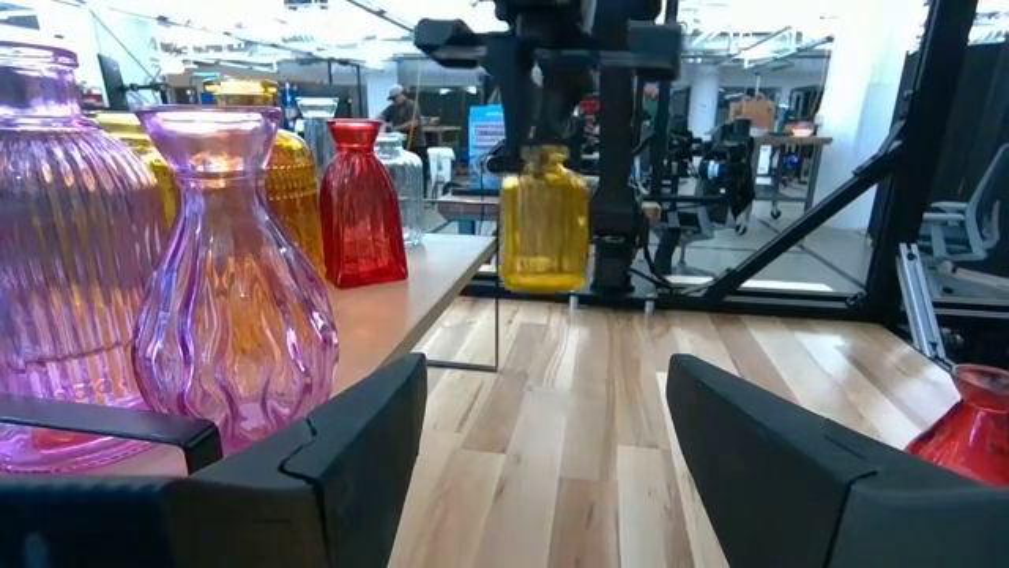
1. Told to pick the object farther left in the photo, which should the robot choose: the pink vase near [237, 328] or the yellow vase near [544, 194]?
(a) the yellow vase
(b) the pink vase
(b) the pink vase
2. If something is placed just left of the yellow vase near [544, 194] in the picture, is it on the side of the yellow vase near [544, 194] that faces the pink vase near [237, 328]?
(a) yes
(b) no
(a) yes
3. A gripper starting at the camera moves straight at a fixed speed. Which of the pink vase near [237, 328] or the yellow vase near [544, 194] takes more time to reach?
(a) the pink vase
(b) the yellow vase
(b) the yellow vase
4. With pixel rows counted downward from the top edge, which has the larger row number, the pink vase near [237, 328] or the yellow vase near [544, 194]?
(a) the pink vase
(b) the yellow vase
(a) the pink vase
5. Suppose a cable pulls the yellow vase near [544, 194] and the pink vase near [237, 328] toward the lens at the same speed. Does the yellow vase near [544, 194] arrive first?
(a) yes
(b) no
(b) no
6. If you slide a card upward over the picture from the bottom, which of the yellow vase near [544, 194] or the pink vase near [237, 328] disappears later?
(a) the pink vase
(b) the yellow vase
(b) the yellow vase
